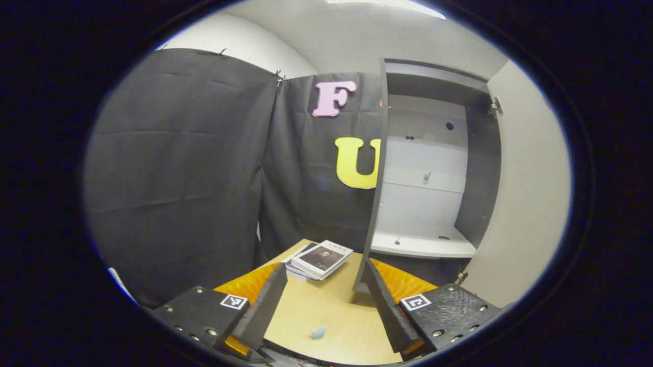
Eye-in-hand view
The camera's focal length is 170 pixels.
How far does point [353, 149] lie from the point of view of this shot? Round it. 98 cm
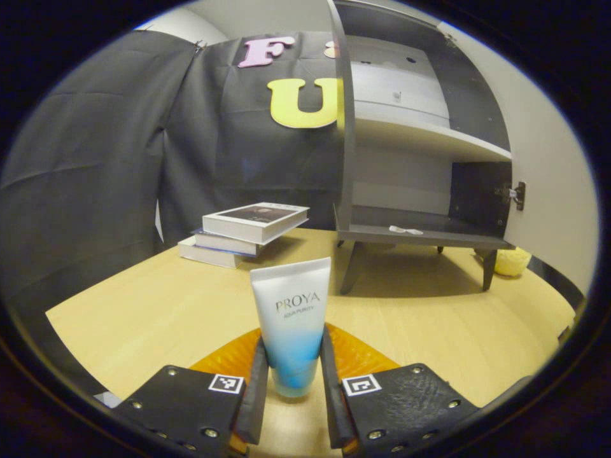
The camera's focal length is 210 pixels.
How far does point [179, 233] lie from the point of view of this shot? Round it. 87 cm
